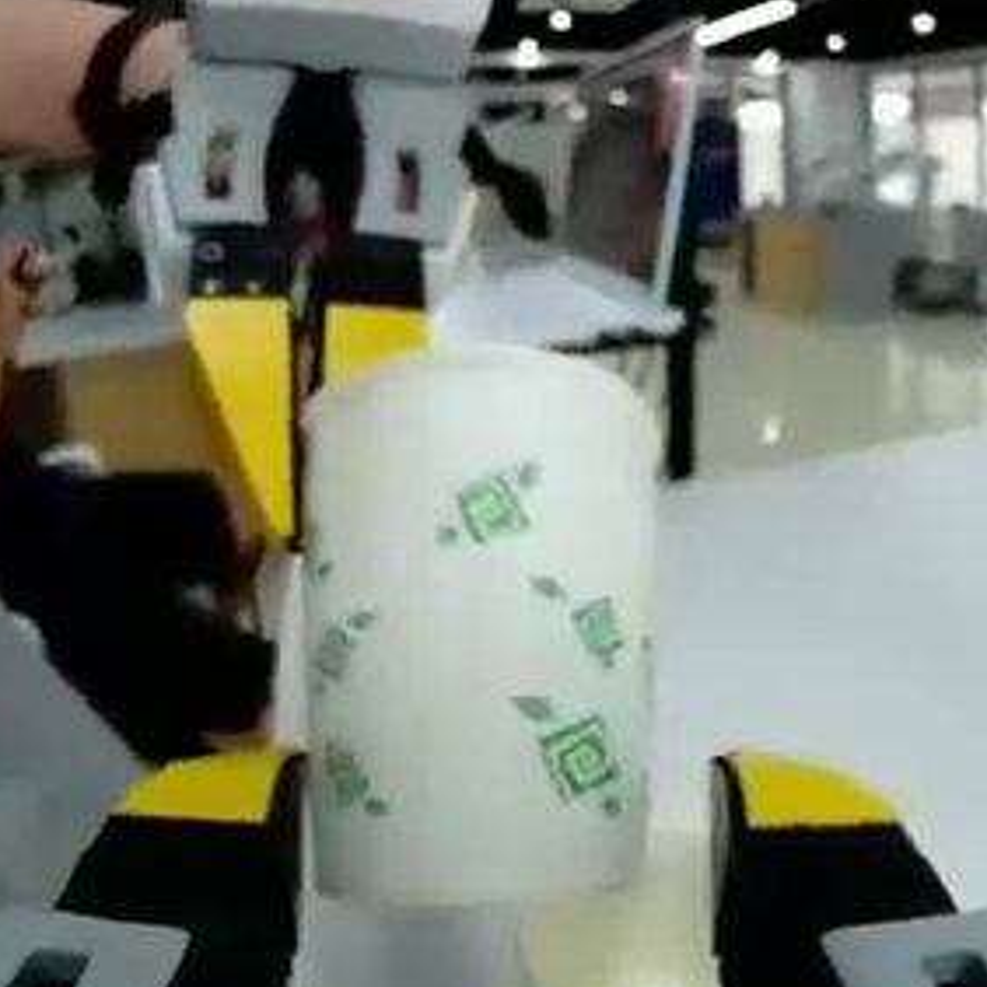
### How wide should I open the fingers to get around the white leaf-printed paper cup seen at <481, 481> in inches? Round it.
2 inches

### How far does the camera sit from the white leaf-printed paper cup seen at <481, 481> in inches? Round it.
4 inches

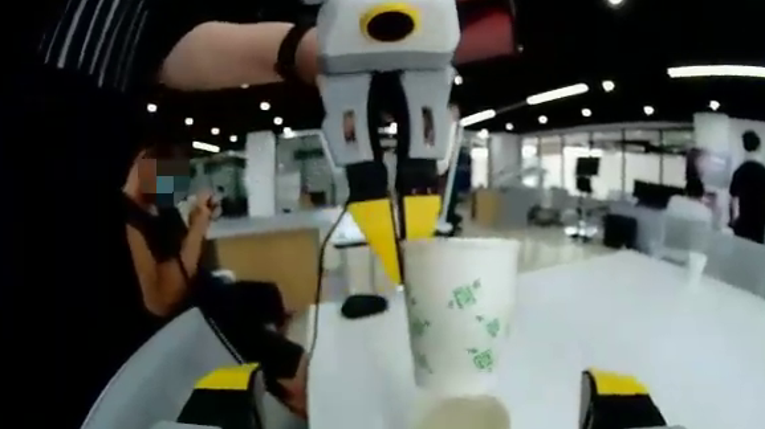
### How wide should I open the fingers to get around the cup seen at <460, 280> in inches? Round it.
2 inches

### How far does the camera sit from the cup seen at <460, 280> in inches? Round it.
5 inches

